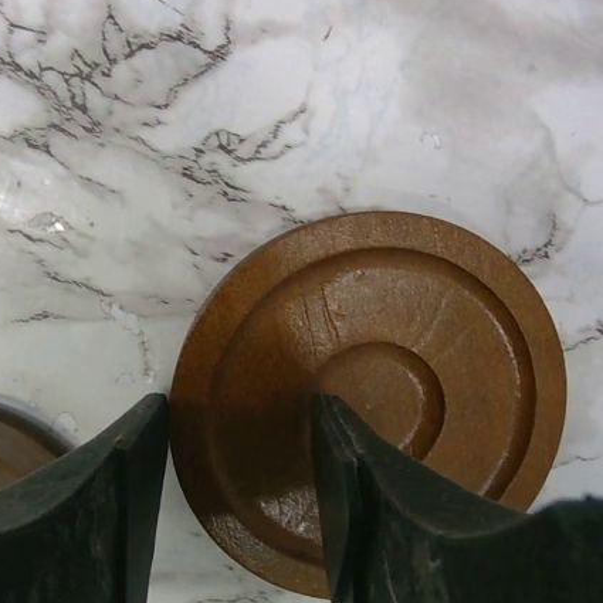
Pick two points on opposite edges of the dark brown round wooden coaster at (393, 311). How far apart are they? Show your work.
Real size ~ 10.8 cm
Edges: (178, 471), (545, 309)
Size in the image = sqrt((545 - 178)**2 + (471 - 309)**2) = 401 px
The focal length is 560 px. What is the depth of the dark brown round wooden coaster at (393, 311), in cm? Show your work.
Distance from the camera = focal length * real size / size in the image = 560 * 10.8 / 401 = 15.1 cm
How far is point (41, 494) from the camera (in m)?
0.082
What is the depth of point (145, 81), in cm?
13.7
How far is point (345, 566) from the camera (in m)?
0.101
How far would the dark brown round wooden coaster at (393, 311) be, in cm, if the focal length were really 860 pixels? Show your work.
Distance from the camera = focal length * real size / size in the image = 860 * 10.8 / 401 = 23.2 cm
